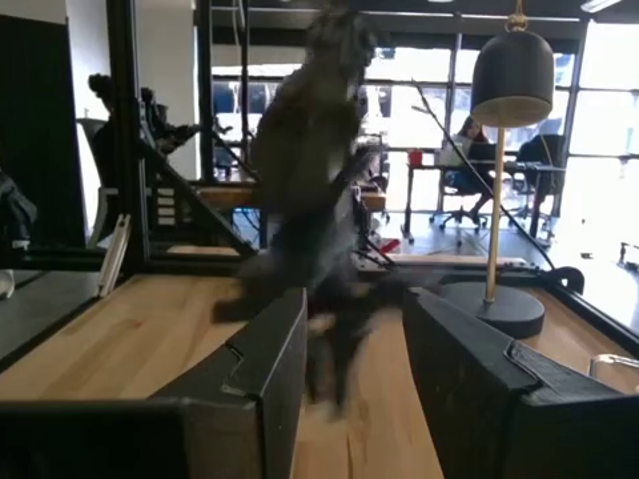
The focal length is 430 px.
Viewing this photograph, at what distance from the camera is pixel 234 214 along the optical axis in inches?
73.58

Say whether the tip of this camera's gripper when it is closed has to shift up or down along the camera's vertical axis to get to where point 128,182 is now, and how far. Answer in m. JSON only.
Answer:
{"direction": "up", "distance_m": 0.115}

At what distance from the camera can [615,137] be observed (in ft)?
15.144

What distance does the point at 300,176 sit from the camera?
286 millimetres

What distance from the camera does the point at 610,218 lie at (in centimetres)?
456.4

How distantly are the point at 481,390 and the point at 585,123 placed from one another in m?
5.554

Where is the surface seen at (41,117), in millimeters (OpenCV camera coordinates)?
(-2085, -915, 3250)

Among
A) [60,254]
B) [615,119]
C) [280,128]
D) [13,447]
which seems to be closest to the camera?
[13,447]

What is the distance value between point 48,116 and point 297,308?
3.885 metres

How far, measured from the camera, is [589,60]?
4565 millimetres

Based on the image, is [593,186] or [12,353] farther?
[593,186]

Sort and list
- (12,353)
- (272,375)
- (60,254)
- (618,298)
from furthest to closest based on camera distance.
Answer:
1. (618,298)
2. (60,254)
3. (12,353)
4. (272,375)

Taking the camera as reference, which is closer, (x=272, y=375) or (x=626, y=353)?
(x=272, y=375)

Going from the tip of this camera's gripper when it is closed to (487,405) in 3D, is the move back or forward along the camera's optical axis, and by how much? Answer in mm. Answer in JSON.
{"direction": "back", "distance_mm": 45}

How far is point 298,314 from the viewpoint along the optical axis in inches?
3.56

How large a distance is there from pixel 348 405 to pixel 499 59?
434 millimetres

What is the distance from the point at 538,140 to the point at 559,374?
17.313ft

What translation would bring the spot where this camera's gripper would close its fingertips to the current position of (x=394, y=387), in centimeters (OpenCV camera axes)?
(6.7, 13.7, 34.2)

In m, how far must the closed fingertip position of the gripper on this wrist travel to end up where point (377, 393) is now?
0.364

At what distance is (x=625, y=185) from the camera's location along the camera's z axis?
14.479 ft

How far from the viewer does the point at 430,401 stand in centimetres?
8.8

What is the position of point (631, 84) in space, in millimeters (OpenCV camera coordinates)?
(3351, -1663, 4549)

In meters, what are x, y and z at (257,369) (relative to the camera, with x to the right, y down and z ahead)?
(-0.009, 0.020, 0.066)

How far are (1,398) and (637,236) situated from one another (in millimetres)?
4949

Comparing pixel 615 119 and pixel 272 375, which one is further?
pixel 615 119

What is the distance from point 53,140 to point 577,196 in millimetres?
5040

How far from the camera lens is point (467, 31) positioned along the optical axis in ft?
15.832
